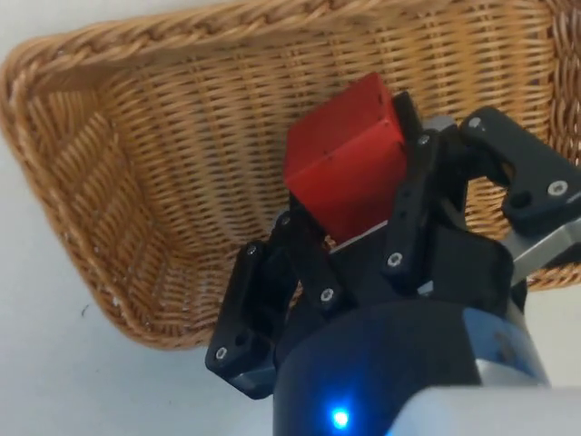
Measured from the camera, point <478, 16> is 28 centimetres away.
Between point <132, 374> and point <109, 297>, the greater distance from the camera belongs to point <132, 374>.
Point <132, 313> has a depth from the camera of 32 centimetres.
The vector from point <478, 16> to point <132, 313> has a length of 25 centimetres.
